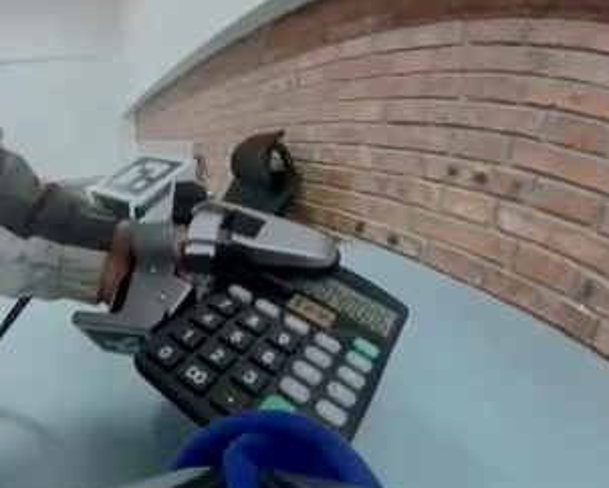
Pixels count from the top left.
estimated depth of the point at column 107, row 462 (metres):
0.158
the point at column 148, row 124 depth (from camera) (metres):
2.620
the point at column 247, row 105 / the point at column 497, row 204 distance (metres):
1.033
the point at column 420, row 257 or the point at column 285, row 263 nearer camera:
point at column 285, row 263
